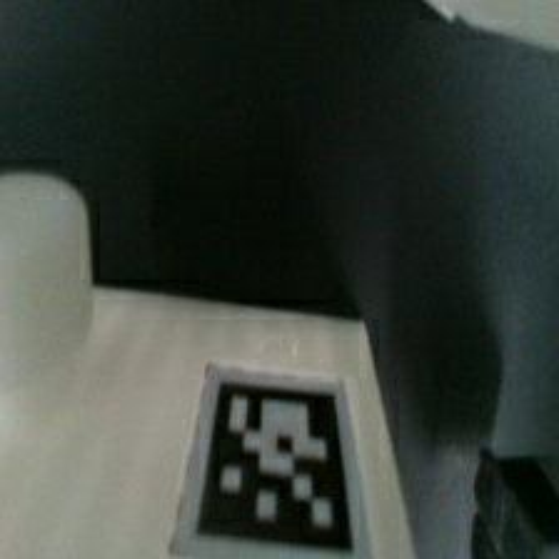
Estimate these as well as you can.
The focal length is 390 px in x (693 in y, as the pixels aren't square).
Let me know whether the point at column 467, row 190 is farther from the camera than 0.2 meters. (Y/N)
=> N.
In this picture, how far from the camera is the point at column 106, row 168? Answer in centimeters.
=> 7.7 centimeters.
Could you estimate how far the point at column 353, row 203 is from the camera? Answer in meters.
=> 0.078 meters.
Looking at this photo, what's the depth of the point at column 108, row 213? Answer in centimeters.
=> 7.8 centimeters.
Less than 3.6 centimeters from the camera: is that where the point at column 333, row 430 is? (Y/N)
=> N.
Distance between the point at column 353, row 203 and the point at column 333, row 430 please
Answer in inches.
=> 1.1 inches.
